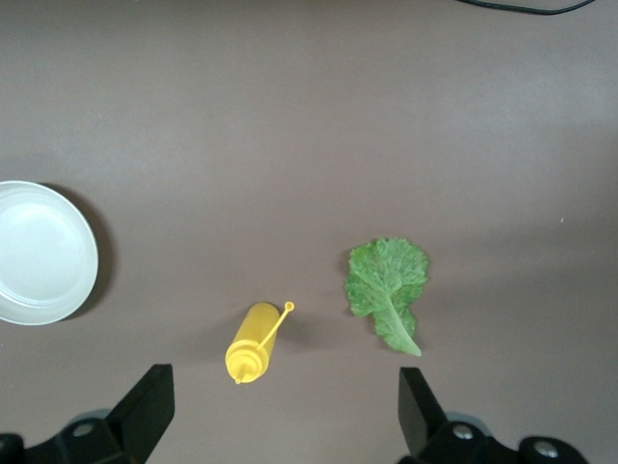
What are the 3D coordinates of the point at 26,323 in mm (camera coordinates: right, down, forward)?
(-391, 127, 535)

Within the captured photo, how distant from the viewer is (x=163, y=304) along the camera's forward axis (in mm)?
556

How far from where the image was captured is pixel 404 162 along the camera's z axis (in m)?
0.53

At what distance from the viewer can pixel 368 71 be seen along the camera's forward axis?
1.672ft

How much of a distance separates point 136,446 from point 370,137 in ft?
1.53

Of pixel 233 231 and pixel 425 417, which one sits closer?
pixel 425 417

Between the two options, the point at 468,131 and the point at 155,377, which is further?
the point at 468,131

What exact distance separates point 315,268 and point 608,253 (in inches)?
16.45

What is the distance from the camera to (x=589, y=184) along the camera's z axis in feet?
1.72

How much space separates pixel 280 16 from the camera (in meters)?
0.50

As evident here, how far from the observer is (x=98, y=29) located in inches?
19.96

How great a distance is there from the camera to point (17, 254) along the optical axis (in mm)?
542

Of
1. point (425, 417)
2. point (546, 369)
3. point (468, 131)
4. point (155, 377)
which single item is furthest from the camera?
point (546, 369)

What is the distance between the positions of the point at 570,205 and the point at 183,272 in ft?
1.81

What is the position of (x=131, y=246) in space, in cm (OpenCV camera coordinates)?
(-25.0, 2.1, 54.5)

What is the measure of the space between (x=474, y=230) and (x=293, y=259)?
10.16 inches

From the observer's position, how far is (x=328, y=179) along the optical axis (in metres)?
0.53

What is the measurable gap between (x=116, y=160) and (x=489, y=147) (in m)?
0.51

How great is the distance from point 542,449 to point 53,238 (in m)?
0.61

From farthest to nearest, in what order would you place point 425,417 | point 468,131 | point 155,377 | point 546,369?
point 546,369 → point 468,131 → point 155,377 → point 425,417

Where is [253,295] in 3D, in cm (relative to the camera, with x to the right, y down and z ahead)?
(-8.0, 9.1, 55.2)

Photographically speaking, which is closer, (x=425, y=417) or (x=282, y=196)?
(x=425, y=417)

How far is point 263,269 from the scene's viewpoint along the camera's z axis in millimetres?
547
